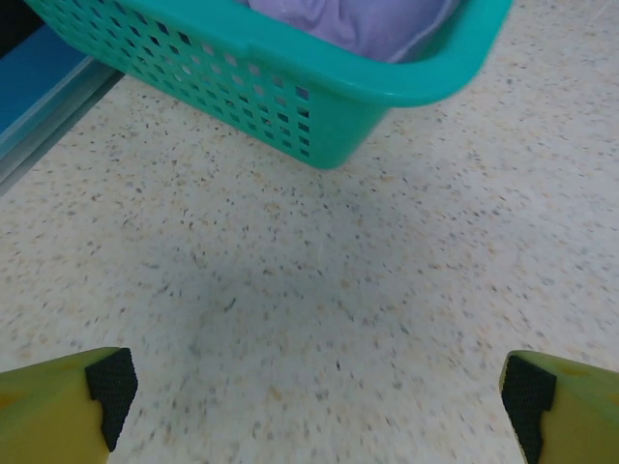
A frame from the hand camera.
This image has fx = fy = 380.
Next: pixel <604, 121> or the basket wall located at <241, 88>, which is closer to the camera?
basket wall located at <241, 88>
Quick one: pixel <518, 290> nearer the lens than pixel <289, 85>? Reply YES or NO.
NO
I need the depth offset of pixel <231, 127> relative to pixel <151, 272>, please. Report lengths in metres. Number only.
0.039
